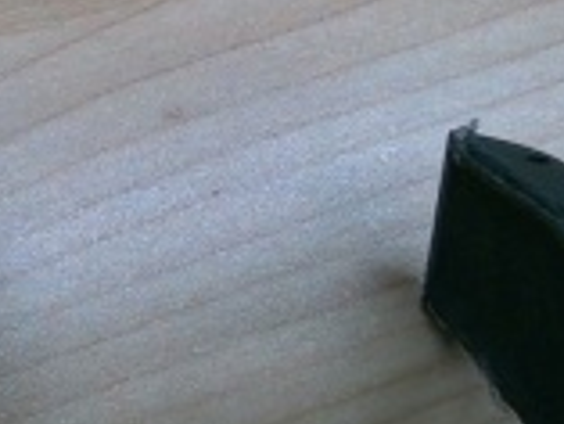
Input: How far apart, point to point, are the point at column 292, row 256 and the point at column 303, row 5 (m)? Answer in JSON.
Output: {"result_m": 0.045}
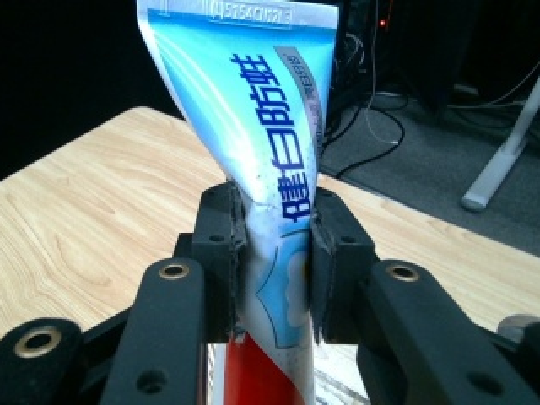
Input: How far apart, point to point, are the point at column 53, row 59 and the point at column 162, row 248 (m)? Answer in JSON.
Output: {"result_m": 0.558}
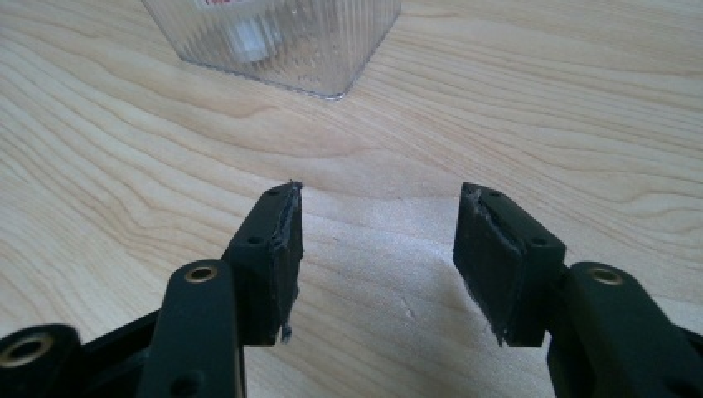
Input: How far apart, point to point, are the point at column 229, row 121 and the point at column 678, row 60 (m)? Answer in JSON.
Output: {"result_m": 0.199}
